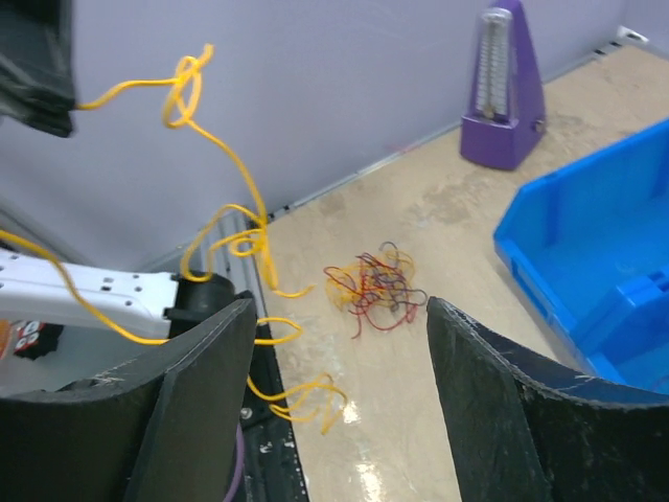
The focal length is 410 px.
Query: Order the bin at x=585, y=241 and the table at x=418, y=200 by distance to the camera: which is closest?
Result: The bin is closest.
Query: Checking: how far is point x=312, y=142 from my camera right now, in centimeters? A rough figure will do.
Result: 70 cm from the camera.
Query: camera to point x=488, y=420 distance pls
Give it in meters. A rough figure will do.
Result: It's 0.08 m away.
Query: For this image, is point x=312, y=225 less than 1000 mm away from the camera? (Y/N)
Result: Y.
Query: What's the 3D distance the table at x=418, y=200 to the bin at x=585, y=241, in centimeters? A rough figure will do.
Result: That's roughly 23 cm.
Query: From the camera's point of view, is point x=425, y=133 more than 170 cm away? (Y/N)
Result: N.
